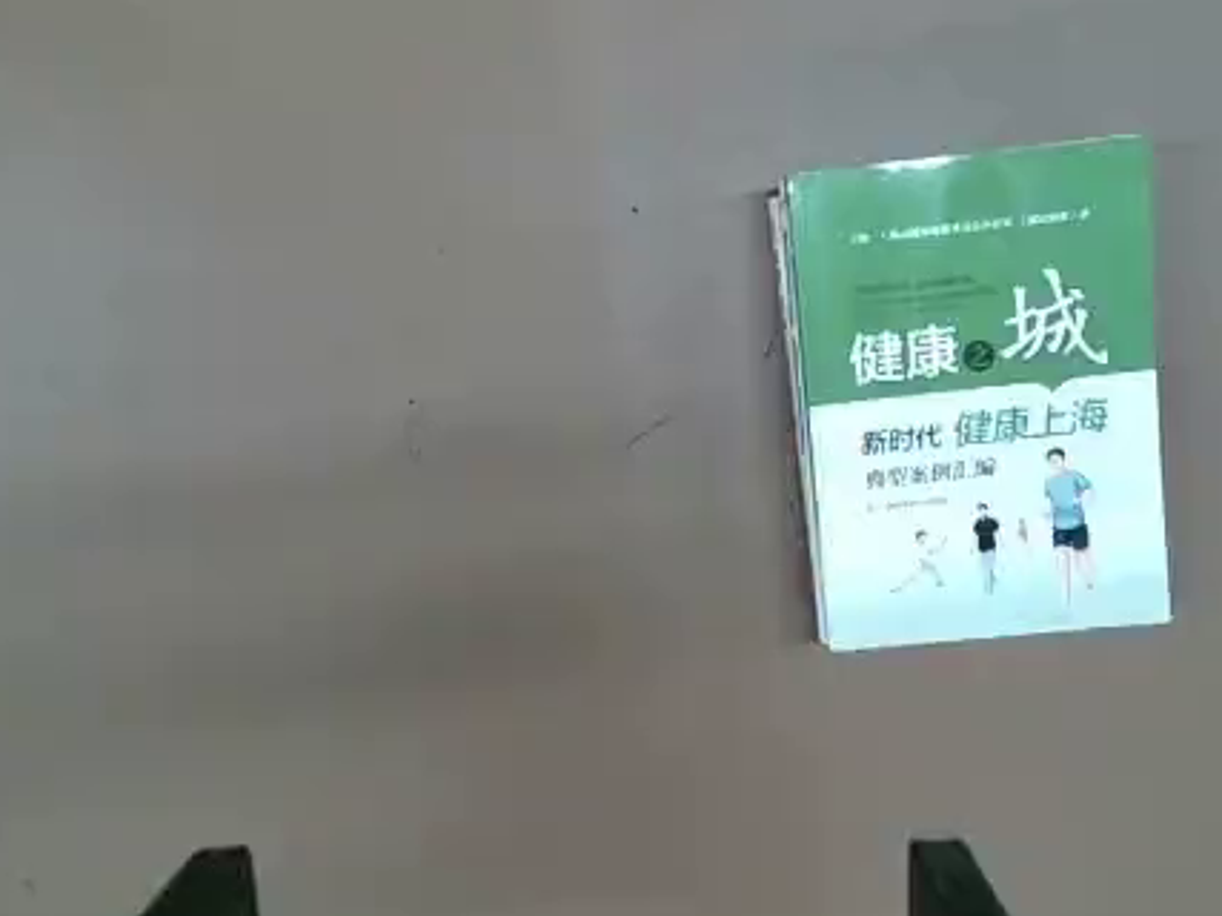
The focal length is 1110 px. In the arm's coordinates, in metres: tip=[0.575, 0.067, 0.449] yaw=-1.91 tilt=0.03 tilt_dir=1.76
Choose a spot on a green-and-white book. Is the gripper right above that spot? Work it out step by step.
Green-and-white book: at (971, 339)
Going straight down, the gripper lands at: (660, 455)
Offset right in the picture: about 0.153 m
Offset up in the picture: about 0.062 m
Picture right, in the arm's axes = (cos(yaw), sin(yaw)) = (cos(-1.91), sin(-1.91)) = (-0.333, -0.943)
Picture up, in the arm's axes = (-sin(yaw), cos(yaw)) = (0.943, -0.333)
Move = offset right * picture right + offset up * picture up = 0.153 * (-0.333, -0.943) + 0.062 * (0.943, -0.333) = (0.008, -0.165) m
New position = tip + move = (0.575, 0.067) + (0.008, -0.165) = (0.583, -0.098) m
Length of the move = sqrt(0.008^2 + (-0.165)^2) = 0.165 m
Lined up (within 0.02 m)? 0.165 >= 0.02, so no
